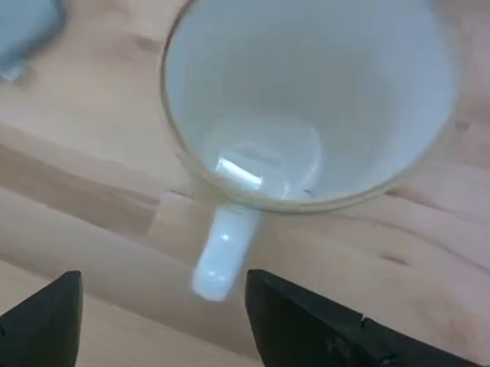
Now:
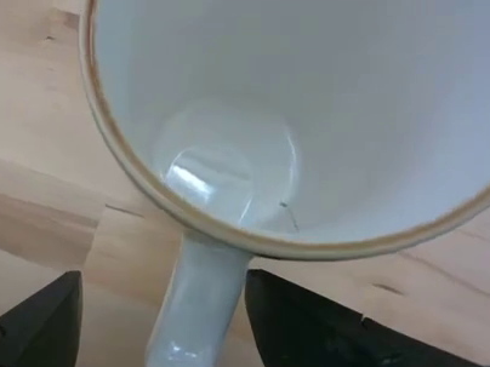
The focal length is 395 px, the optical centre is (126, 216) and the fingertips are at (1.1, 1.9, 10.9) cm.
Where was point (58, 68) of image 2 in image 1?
[132, 83]
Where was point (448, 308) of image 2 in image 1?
[447, 277]
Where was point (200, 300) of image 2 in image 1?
[226, 241]
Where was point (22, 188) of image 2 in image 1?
[101, 174]
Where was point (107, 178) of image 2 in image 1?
[167, 167]
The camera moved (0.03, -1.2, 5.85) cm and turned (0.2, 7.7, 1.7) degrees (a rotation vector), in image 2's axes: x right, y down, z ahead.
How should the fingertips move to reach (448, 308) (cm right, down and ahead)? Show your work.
In image 1: (447, 277)
Lens distortion: small
Corrected for the turn = (447, 277) rotated by (-0.2, -7.7, -1.7) degrees = (369, 265)
Parallax in x = 369 - 448 = -79 px
Pixels from centre = 369 - 126 = 243 px
Depth = (focal length * move right - pixels from centre * move ahead) / parallax = (395 * 0.03 - 243 * 5.85) / (-79) = (11.85 - 1421.55) / (-79) = -1409.7 / (-79) = 17.8 cm
Right of the camera ~ 14.7 cm
Down from the camera ~ 4.2 cm
From the fingertips = (right, down, depth) - fingertips = (14.7, 4.2, 17.8) - (1.1, 1.9, 10.9) = (13.6, 2.3, 6.9) cm
If I closed now, would that point be between the fingertips? no
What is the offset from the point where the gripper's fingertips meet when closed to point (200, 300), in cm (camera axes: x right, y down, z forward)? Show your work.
In image 1: (226, 241)
Lens distortion: small
Corrected for the turn = (226, 241) rotated by (-0.2, -7.7, -1.7) degrees = (172, 240)
Parallax in y = 240 - 300 = -60 px
Pixels from centre = 240 - 216 = 24 px
Depth = (focal length * move down - pixels from centre * move ahead) / parallax = (395 * (-1.2) - 24 * 5.85) / (-60) = (-474 - 140.4) / (-60) = -614.4 / (-60) = 10.2 cm
Right of the camera = (x - centre x) * depth / focal length = (200 - 126) * 10.2 / 395 = 1.9 cm
Down from the camera = (y - centre y) * depth / focal length = (300 - 216) * 10.2 / 395 = 2.2 cm
From the fingertips = (right, down, depth) - fingertips = (1.9, 2.2, 10.2) - (1.1, 1.9, 10.9) = (0.8, 0.3, -0.7) cm
If I closed now, would that point be between the fingertips? yes
